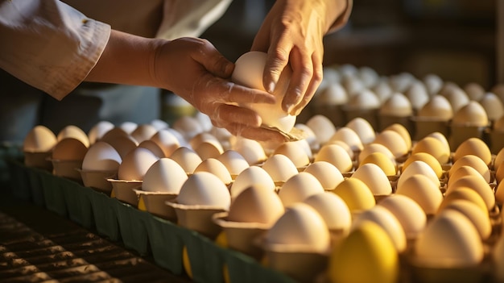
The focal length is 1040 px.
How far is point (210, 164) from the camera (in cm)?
88.5
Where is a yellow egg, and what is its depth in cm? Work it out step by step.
Pixel: (449, 243)
Opposite edges: (415, 247), (480, 238)
Span in the image = sqrt((480 - 415)**2 + (247 - 238)**2) = 66 px
Real span ~ 4.5 cm
Depth = focal length * real span / span in the image = 1040 * 4.5 / 66 = 70.9 cm
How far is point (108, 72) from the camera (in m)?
0.955
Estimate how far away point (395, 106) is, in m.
1.174
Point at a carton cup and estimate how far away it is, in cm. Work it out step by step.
Pixel: (242, 235)
Opposite edges: (213, 214), (263, 251)
Span in the image = sqrt((263 - 213)**2 + (251 - 214)**2) = 62 px
Real span ~ 4.5 cm
Depth = focal length * real span / span in the image = 1040 * 4.5 / 62 = 75.5 cm
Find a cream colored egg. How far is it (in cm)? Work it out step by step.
Pixel: (254, 81)
Opposite edges: (244, 54), (288, 131)
Span in the image = sqrt((288 - 244)**2 + (131 - 54)**2) = 89 px
Real span ~ 8.0 cm
Depth = focal length * real span / span in the image = 1040 * 8.0 / 89 = 93.5 cm
